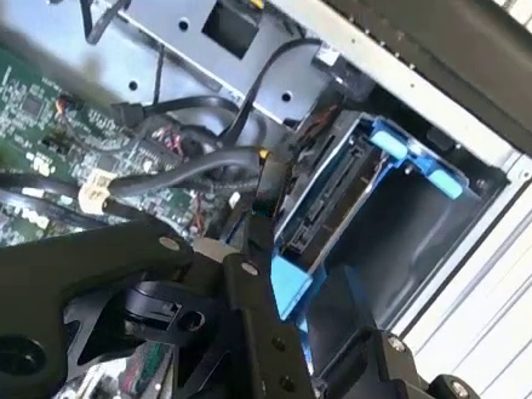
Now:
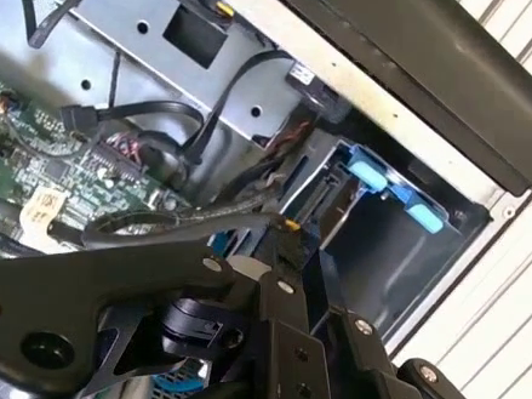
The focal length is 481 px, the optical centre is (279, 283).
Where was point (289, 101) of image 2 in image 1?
[317, 84]
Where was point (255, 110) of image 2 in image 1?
[285, 96]
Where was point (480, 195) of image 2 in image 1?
[496, 159]
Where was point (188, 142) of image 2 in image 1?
[224, 131]
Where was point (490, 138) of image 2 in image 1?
[503, 103]
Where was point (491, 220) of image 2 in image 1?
[508, 182]
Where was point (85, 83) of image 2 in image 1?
[132, 84]
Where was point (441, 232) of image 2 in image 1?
[461, 197]
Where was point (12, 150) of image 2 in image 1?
[69, 148]
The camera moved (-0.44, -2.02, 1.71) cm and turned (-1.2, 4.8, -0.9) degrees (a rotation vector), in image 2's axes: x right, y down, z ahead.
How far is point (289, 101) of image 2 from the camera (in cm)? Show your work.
In image 1: (317, 84)
Lens distortion: small
Without the rotation = (317, 84) rotated by (1.2, -4.8, 0.9) degrees = (280, 73)
Disparity in y = 73 - 101 = -28 px
Pixels from centre = 73 - 283 = -210 px
Depth = (focal length × move down - pixels from centre × move ahead) / disparity = (481 × (-2.02) - (-210) × 1.71) / (-28) = (-971.62 - (-359.1)) / (-28) = -612.52 / (-28) = 21.9 cm
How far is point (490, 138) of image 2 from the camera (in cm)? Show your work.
In image 1: (503, 103)
Lens distortion: small
Without the rotation = (503, 103) rotated by (1.2, -4.8, 0.9) degrees = (460, 101)
Disparity in y = 101 - 138 = -37 px
Pixels from centre = 101 - 283 = -182 px
Depth = (focal length × move down - pixels from centre × move ahead) / disparity = (481 × (-2.02) - (-182) × 1.71) / (-37) = (-971.62 - (-311.22)) / (-37) = -660.4 / (-37) = 17.8 cm
